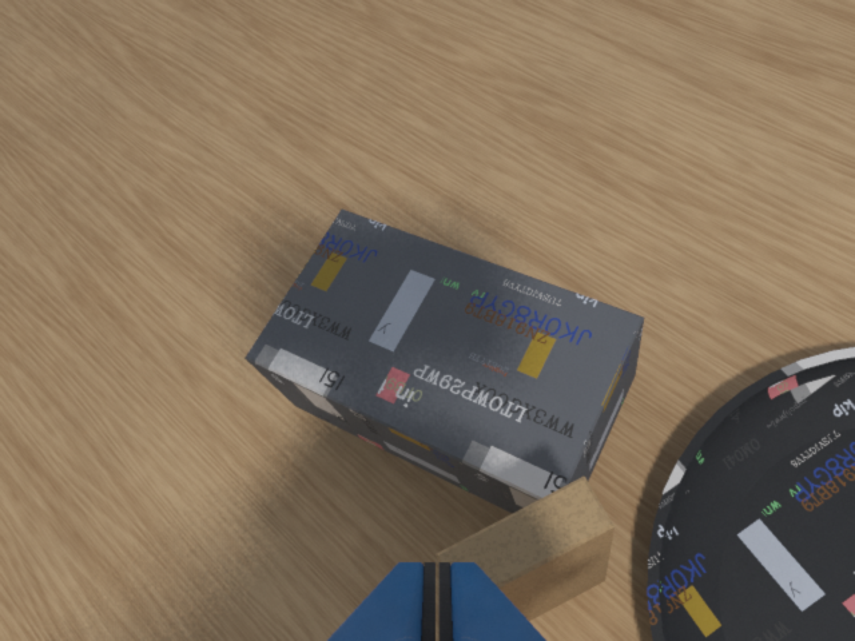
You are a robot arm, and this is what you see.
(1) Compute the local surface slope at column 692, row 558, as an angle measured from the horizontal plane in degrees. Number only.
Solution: 26
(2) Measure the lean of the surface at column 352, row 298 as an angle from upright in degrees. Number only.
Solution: 90
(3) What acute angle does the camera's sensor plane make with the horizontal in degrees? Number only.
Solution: 29
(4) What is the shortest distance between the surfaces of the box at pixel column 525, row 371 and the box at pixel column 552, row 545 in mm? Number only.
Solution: 6
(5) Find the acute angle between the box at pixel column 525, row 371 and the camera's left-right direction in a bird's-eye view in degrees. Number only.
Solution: 29
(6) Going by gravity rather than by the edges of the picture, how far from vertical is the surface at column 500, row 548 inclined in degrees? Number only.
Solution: 90
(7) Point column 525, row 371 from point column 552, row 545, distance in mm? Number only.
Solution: 79
